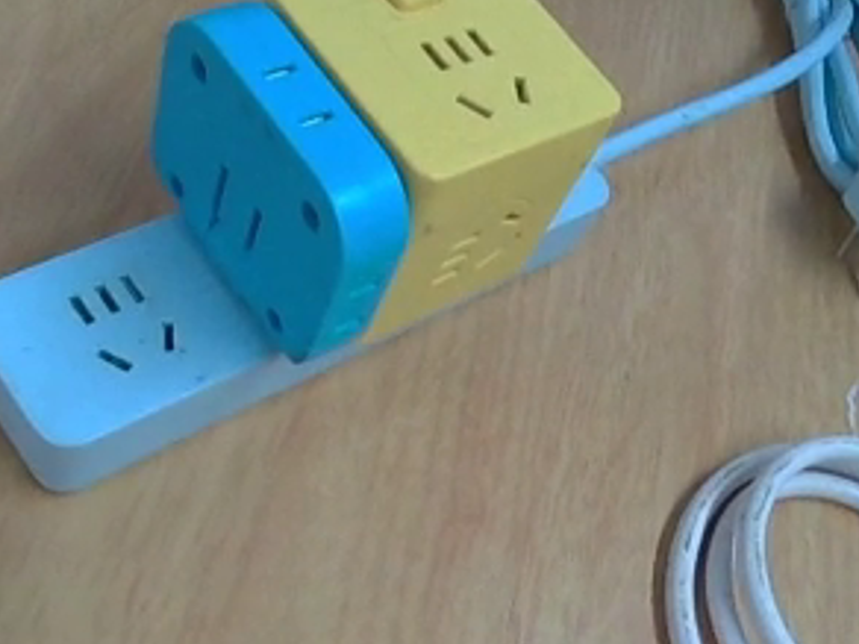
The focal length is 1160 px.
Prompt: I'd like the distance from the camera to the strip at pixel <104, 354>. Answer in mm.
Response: Estimated at 249 millimetres.

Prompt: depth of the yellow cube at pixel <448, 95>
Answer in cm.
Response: 23 centimetres or so.

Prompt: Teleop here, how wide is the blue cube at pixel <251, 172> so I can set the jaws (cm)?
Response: Roughly 7 centimetres.

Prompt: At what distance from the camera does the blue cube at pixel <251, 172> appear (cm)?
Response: It's 23 centimetres away.

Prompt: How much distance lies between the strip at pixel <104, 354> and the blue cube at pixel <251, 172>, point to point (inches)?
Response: Just about 2 inches.

